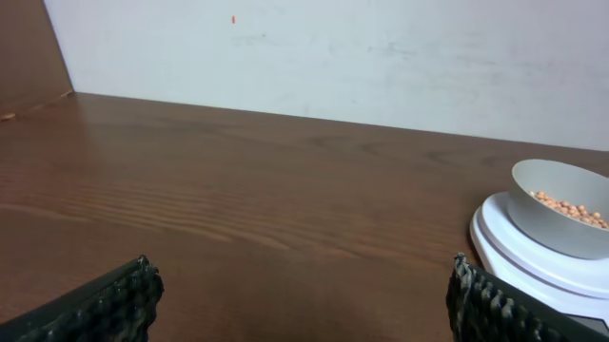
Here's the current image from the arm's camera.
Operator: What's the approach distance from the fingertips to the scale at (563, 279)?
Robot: Approx. 0.13 m.
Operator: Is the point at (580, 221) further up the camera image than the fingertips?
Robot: Yes.
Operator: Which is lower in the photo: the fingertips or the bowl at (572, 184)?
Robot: The fingertips.
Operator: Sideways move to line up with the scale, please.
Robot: 0.23 m to the right.
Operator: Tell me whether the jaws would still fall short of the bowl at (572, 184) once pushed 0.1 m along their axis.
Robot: Yes.
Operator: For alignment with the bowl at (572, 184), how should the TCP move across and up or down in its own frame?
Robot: 0.30 m to the right; 0.09 m down.
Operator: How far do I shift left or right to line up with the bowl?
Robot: 0.30 m to the right.
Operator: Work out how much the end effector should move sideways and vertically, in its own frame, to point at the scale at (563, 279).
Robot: 0.23 m to the right; 0.13 m down.
